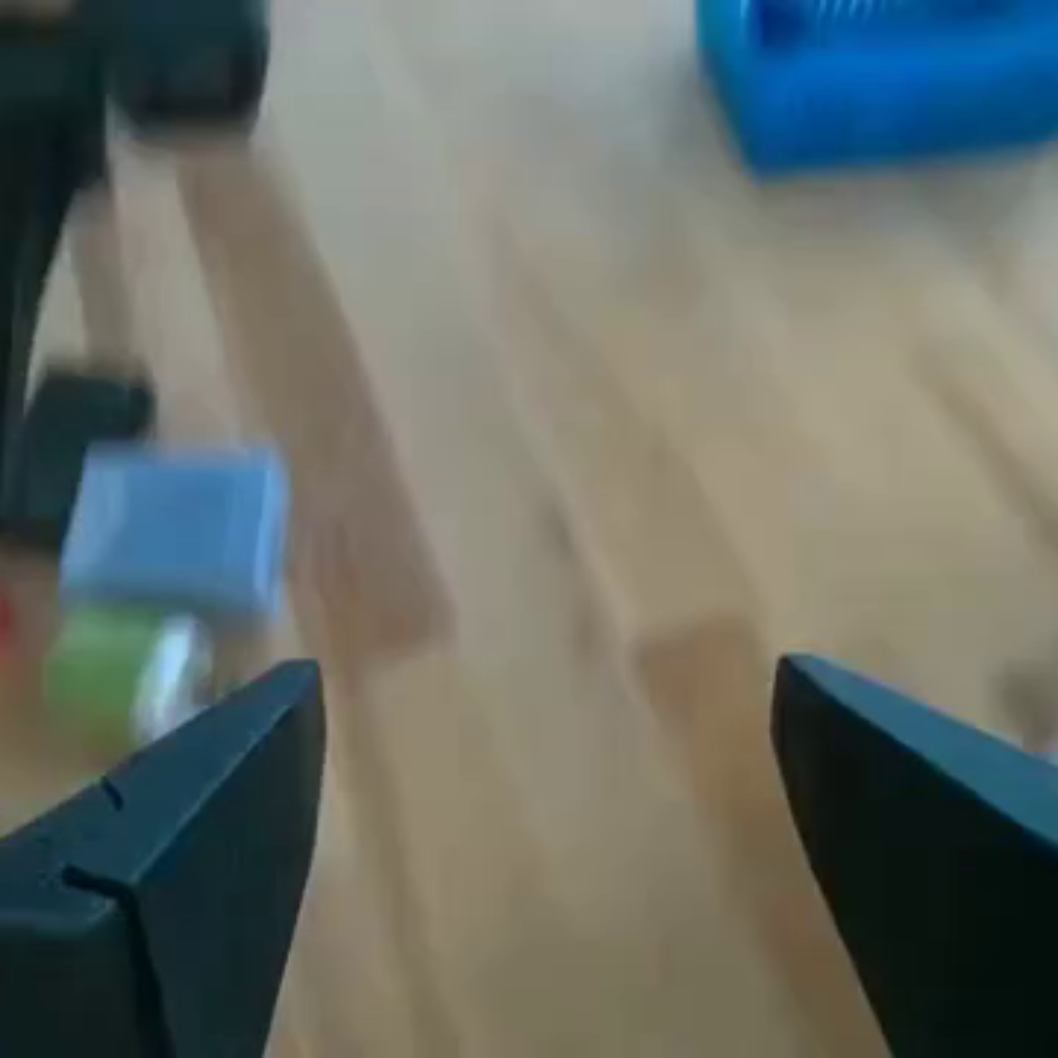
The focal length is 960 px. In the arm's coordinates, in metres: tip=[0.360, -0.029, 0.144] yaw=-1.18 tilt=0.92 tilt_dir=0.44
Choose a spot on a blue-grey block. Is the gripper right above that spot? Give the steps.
Blue-grey block: at (171, 530)
Going straight down, the gripper lands at: (560, 929)
Offset right in the picture: about -0.104 m
Offset up in the picture: about 0.099 m
Picture right, in the arm's axes = (cos(yaw), sin(yaw)) = (cos(-1.18), sin(-1.18)) = (0.381, -0.925)
Picture up, in the arm's axes = (-sin(yaw), cos(yaw)) = (0.925, 0.381)
Move = offset right * picture right + offset up * picture up = -0.104 * (0.381, -0.925) + 0.099 * (0.925, 0.381) = (0.052, 0.134) m
Target = tip + move = (0.360, -0.029) + (0.052, 0.134) = (0.412, 0.105) m
Distance to move = sqrt(0.052^2 + 0.134^2) = 0.144 m
Lined up (within 0.02 m)? 0.144 >= 0.02, so no
